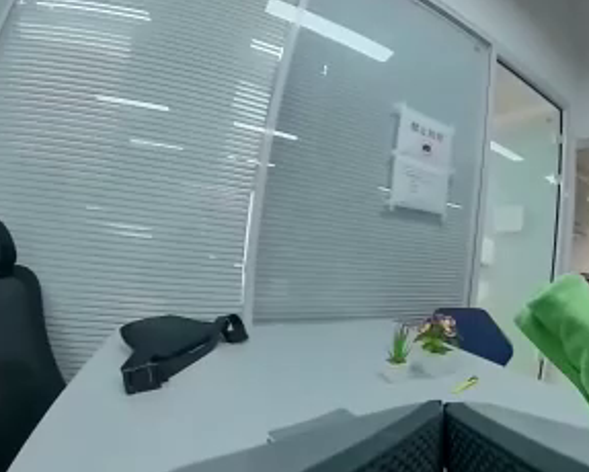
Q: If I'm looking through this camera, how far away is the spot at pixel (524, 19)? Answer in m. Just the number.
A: 1.51
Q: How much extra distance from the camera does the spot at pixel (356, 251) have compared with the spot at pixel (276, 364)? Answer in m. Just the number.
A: 0.49
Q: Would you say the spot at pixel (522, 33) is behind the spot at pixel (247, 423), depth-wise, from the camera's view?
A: Yes
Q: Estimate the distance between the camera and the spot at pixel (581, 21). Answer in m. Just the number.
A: 1.65
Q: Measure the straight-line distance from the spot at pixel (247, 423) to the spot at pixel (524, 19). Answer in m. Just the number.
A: 2.63
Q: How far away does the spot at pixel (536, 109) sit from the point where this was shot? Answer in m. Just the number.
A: 1.66
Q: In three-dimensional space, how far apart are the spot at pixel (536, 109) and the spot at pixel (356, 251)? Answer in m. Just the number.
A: 1.77
